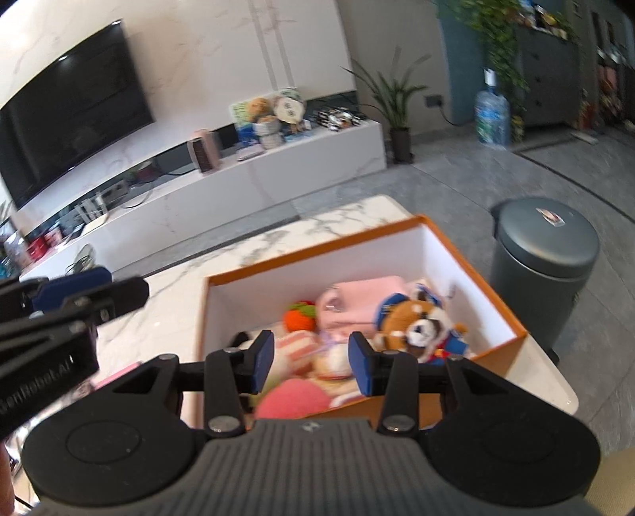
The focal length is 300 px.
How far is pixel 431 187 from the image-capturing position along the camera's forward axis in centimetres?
145.8

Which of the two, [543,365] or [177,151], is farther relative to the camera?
[177,151]

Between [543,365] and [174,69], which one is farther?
[174,69]

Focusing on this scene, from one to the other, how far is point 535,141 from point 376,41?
1474mm

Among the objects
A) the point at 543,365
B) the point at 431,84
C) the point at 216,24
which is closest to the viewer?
the point at 543,365

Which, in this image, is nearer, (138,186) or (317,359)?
(317,359)

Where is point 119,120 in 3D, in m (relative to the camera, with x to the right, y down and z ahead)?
(-1.062, -0.806, 1.232)

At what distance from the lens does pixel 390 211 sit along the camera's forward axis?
23.55 inches

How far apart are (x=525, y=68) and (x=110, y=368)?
274.9 cm

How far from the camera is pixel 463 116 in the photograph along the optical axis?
1891mm

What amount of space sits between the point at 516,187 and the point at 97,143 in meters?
2.342

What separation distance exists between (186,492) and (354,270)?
368mm

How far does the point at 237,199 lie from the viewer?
1.565 meters

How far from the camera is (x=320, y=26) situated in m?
1.329

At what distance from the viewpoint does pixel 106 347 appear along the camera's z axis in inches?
18.46

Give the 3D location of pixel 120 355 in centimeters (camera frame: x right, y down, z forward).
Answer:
(-35.4, 16.2, 44.7)

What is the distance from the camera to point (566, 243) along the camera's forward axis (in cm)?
40.3

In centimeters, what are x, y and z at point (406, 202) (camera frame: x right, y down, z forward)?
(46.3, -31.8, 139.4)

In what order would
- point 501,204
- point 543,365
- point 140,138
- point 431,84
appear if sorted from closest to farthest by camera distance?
point 543,365
point 501,204
point 140,138
point 431,84

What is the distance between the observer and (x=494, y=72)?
1452 millimetres

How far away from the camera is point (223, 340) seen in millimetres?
345

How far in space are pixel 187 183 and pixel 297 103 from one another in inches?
30.19

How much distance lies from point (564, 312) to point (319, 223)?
1.902 feet
